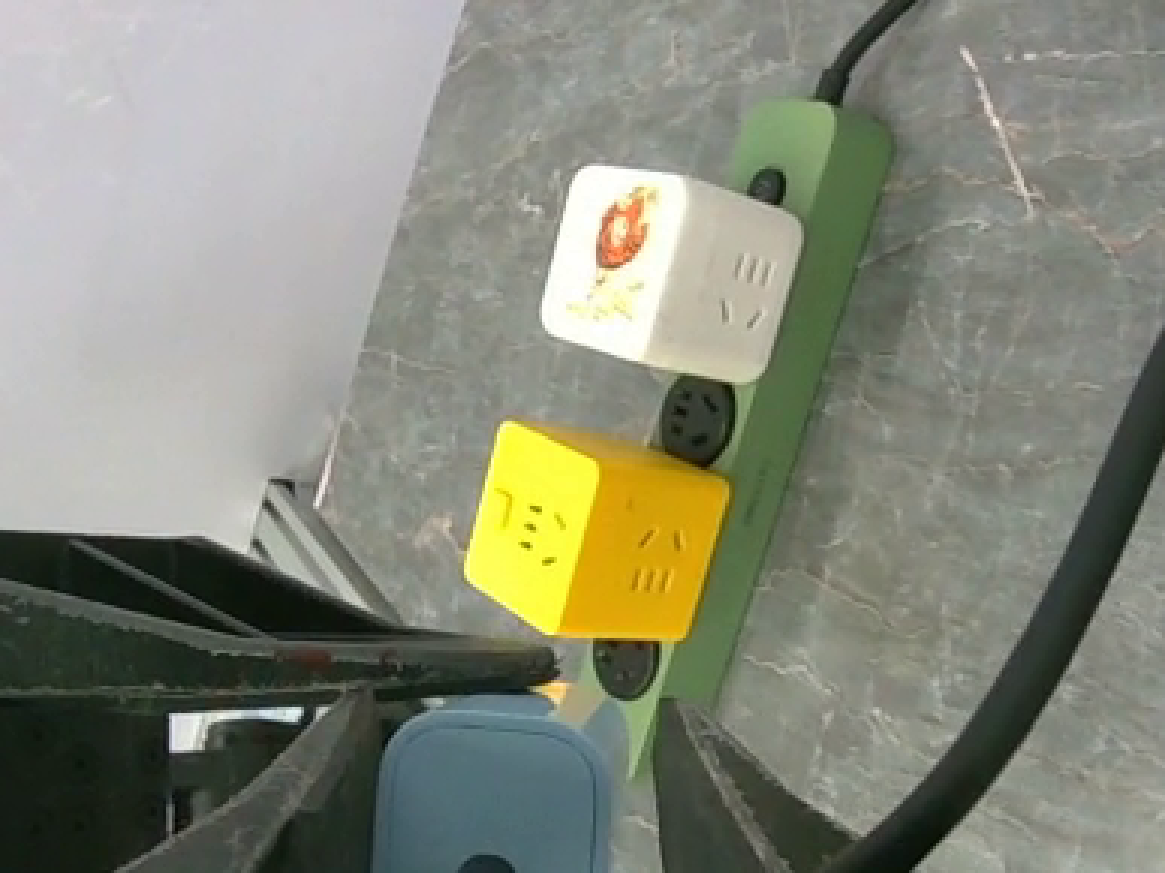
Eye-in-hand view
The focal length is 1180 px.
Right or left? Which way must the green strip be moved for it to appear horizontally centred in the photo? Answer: left
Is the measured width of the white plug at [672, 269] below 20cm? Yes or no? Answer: yes
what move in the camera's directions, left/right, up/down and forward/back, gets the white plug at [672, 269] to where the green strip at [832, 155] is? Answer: right by 5.5cm; up by 4.5cm; forward by 3.0cm
